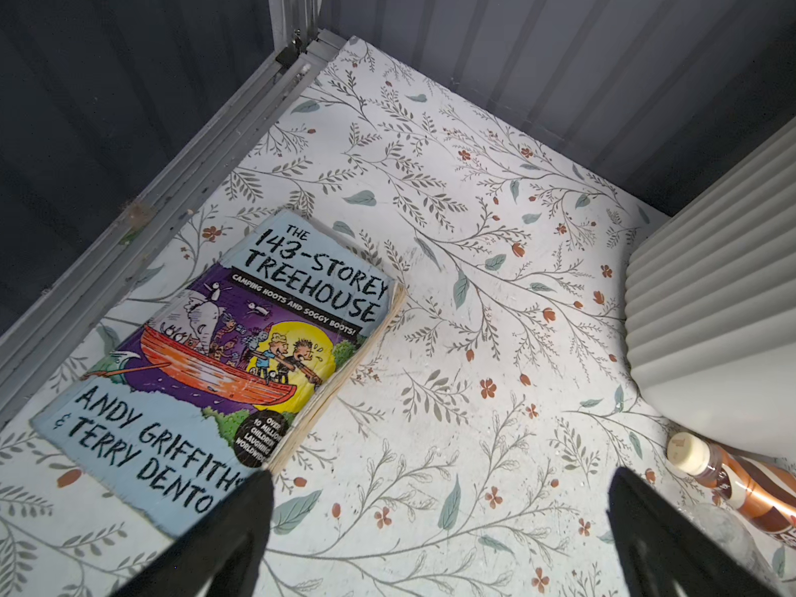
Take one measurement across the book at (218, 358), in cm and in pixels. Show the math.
Actual size ≈ 13.0 cm
Opposite edges: (169, 301), (296, 448)
Size in the image = √((296 - 169)² + (448 - 301)²) = 194 px
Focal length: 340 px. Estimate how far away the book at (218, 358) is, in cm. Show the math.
Depth = focal length × actual size / size in the image = 340 × 13.0 / 194 = 22.8 cm
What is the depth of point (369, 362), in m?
0.28
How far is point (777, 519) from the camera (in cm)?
29.1
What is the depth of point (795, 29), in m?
0.32
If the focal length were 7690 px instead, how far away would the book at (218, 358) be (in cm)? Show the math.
Depth = focal length × actual size / size in the image = 7690 × 13.0 / 194 = 515.3 cm
